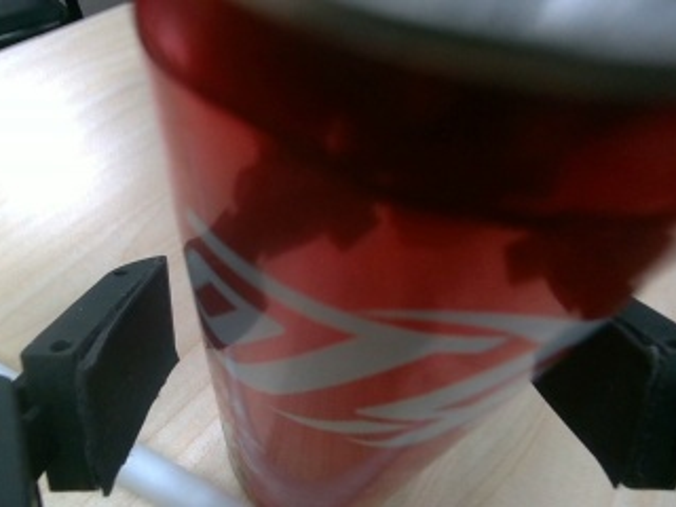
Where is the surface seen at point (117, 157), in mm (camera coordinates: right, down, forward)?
(-109, -48, 218)

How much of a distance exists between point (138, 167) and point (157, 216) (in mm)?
34

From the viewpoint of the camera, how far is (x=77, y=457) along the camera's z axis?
0.062 meters

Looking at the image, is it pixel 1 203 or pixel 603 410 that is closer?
pixel 603 410

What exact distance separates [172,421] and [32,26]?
2.896 feet

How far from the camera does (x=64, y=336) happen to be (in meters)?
0.065

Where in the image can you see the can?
[400, 307]

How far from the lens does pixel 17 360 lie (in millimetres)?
152

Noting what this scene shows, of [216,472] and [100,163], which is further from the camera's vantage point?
[100,163]

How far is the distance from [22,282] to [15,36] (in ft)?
2.608

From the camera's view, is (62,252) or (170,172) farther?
(170,172)

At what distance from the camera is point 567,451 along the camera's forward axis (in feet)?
0.541

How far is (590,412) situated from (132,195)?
0.633 ft

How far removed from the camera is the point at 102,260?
7.12 inches

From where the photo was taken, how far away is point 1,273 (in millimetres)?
170

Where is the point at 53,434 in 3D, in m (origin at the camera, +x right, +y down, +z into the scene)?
(-0.040, 0.026, 0.062)

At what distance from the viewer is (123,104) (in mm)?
243

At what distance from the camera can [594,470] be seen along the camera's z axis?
0.162 meters
